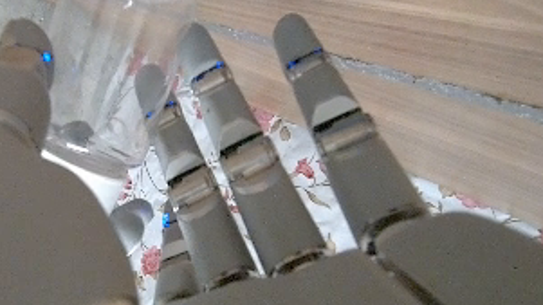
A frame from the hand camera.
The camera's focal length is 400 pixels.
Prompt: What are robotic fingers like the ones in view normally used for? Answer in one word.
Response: Grasping

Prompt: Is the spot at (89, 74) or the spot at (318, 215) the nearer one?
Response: the spot at (89, 74)

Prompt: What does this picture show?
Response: A grey robotic hand with jointed fingers is held over a floral-patterned cloth on a wood-look surface, next to a clear plastic object.

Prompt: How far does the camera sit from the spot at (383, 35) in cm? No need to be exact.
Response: approximately 25 cm

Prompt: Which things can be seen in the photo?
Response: A grey robotic hand, a clear plastic object, a floral cloth and a wood-look surface.

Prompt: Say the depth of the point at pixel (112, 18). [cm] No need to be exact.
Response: approximately 13 cm

